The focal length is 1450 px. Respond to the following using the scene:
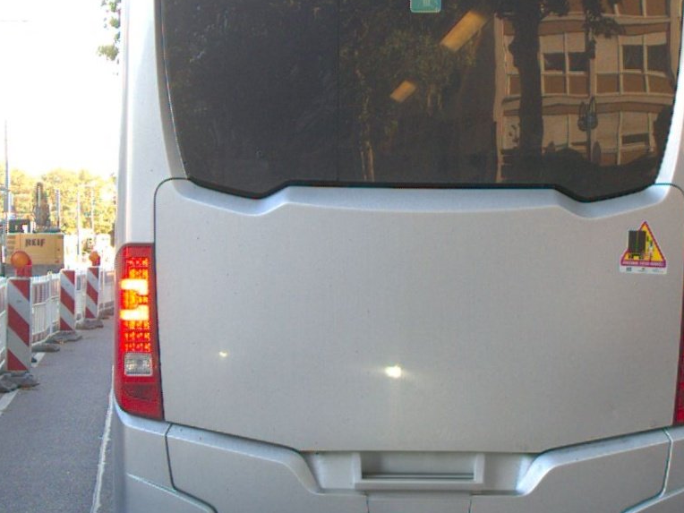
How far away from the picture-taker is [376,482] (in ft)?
18.8

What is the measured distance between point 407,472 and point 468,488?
255 mm

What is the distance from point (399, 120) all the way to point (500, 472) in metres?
1.41

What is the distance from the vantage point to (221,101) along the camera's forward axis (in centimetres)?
576

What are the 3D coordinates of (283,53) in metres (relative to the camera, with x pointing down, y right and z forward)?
(-0.78, -0.23, 5.79)

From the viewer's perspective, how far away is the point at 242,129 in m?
5.75

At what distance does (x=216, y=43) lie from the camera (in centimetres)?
577

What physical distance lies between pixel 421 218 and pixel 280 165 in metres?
0.60

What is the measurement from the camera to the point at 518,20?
579 centimetres

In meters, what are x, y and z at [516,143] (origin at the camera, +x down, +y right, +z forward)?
(-0.44, 0.70, 5.89)

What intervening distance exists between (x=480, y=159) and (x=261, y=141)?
0.88 meters

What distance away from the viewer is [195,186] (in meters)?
5.76

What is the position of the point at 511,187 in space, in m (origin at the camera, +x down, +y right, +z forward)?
(-0.26, 0.68, 5.82)

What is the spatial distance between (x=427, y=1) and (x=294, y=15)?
1.75 feet

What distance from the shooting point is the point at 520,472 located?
232 inches

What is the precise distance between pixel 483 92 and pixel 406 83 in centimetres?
31

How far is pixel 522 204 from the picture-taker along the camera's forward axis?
5.82 meters

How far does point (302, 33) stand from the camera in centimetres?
576
